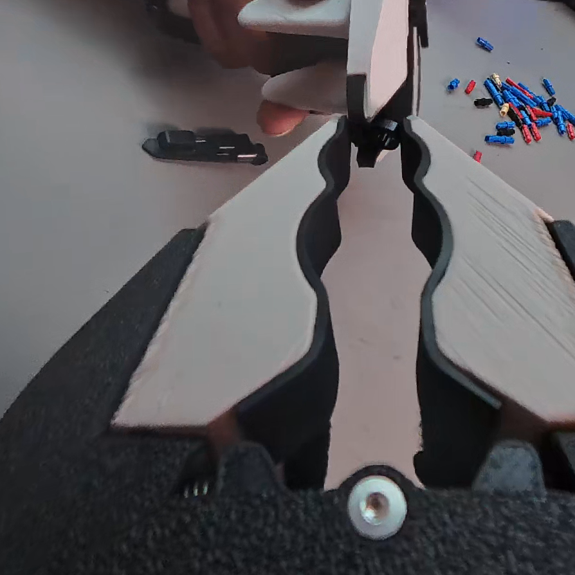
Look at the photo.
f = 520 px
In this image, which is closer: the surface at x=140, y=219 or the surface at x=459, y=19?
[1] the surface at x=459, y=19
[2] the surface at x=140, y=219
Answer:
2
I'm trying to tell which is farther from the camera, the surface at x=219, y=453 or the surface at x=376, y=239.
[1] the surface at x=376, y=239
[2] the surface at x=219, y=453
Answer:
1
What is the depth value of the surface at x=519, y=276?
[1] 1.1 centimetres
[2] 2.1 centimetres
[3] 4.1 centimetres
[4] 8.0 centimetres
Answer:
4
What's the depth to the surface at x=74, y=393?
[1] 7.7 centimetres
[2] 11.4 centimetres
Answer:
1
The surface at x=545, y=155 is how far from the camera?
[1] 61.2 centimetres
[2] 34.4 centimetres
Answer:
2
